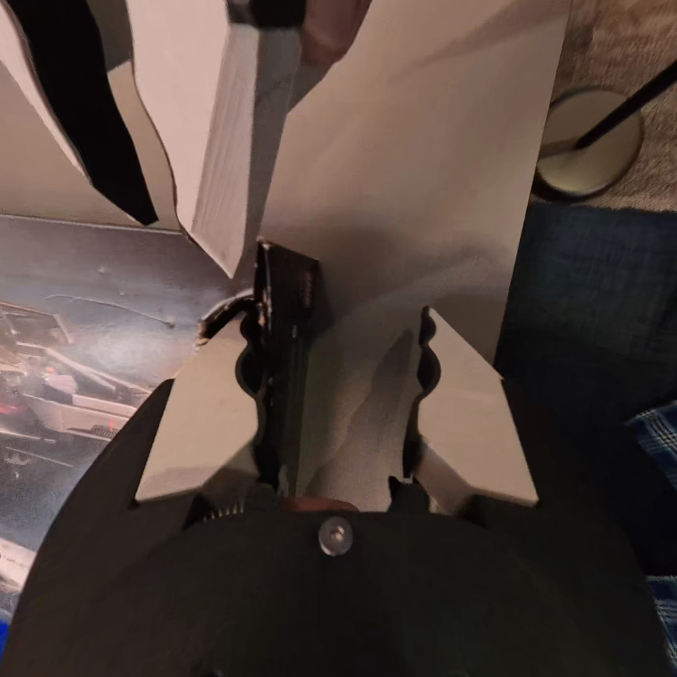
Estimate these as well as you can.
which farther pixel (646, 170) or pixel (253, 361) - Pixel (646, 170).
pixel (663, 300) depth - 17 centimeters.
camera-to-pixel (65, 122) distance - 7 centimeters.
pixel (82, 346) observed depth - 12 centimeters.
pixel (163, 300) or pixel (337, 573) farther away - Pixel (163, 300).
